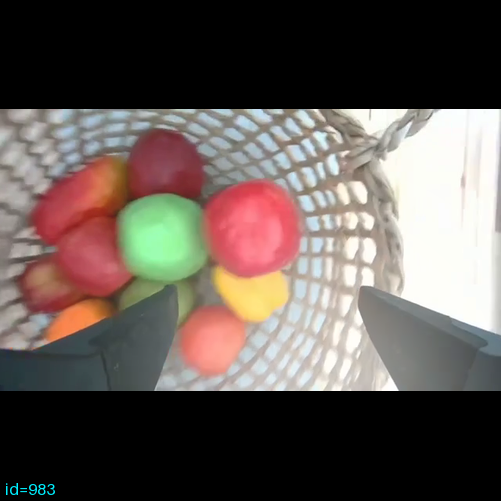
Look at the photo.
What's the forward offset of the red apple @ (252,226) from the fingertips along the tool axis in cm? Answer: 8.4 cm forward.
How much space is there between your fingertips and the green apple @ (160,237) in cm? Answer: Estimated at 12.3 cm.
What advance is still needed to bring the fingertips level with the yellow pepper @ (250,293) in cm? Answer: Approximately 11.5 cm.
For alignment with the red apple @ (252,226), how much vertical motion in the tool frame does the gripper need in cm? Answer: Shift 0.8 cm up to line up.
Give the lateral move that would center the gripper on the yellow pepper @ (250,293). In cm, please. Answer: My estimate is 0.9 cm left.
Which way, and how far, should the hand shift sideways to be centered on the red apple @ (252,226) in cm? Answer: Just about 0.8 cm left.
